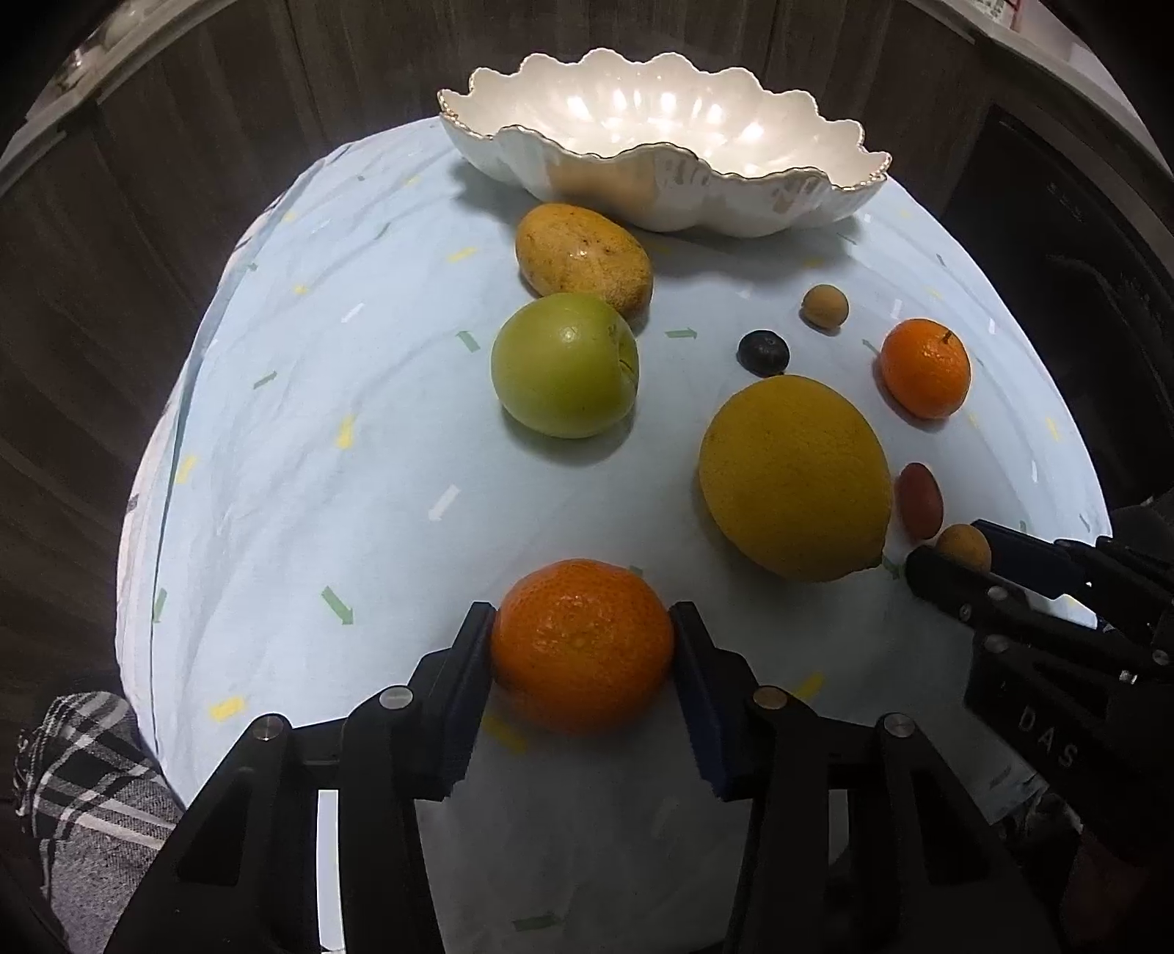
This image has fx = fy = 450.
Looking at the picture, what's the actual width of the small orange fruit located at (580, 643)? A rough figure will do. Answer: 41 mm
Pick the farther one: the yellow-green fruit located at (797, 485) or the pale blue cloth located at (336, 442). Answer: the pale blue cloth
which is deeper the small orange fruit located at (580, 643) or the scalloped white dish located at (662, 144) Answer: the scalloped white dish
